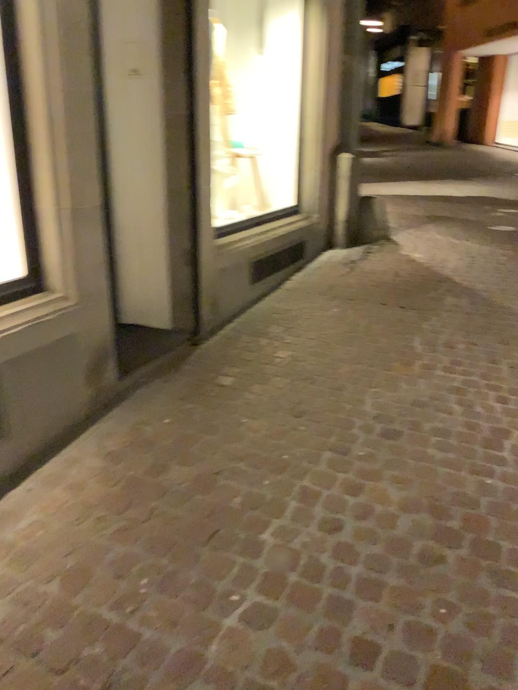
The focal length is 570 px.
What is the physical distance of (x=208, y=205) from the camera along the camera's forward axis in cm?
328

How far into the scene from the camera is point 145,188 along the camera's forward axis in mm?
3225

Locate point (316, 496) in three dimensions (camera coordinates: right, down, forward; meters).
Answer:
(0.21, 0.57, 2.06)

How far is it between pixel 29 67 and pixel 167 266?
1.35 meters

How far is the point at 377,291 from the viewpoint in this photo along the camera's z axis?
4.18 metres

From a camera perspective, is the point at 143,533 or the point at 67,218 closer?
the point at 143,533

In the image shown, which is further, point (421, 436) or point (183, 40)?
point (183, 40)

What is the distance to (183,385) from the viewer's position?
9.22ft

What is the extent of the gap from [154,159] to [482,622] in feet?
8.68

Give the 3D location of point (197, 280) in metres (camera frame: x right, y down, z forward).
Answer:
(-0.35, -0.33, 3.34)

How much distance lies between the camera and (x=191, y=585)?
169cm

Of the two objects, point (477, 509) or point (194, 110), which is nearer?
point (477, 509)

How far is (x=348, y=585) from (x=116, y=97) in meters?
2.70

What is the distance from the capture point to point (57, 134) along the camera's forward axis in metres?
2.18

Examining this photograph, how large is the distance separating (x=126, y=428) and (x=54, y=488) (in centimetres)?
43

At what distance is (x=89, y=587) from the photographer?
5.50 feet

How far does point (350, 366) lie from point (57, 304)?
1.51 metres

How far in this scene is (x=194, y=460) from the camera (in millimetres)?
2240

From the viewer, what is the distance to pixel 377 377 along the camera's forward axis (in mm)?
2912

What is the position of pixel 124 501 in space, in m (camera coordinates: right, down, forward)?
(-0.47, 0.58, 2.02)

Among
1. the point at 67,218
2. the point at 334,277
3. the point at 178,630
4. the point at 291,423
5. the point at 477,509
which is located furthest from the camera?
the point at 334,277

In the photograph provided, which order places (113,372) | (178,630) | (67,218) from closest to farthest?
(178,630)
(67,218)
(113,372)

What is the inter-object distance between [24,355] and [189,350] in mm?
1145
